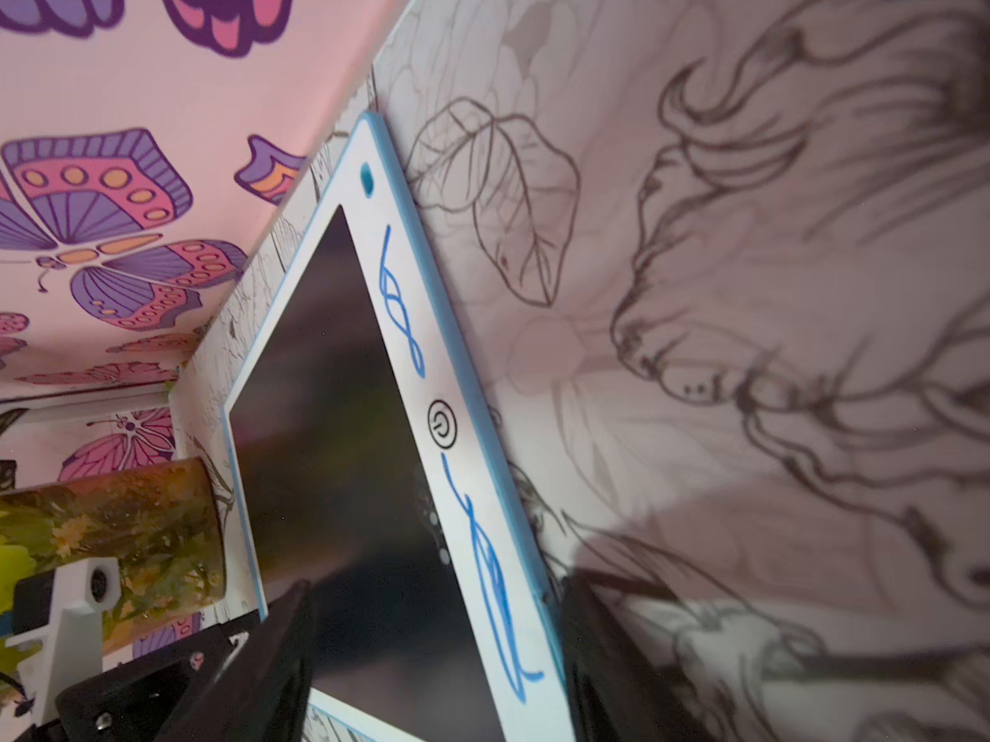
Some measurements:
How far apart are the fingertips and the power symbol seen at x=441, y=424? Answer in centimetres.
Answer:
4.4 cm
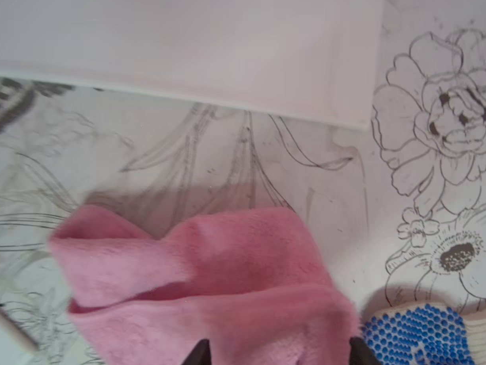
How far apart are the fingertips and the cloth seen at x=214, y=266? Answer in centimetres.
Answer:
6.0 cm
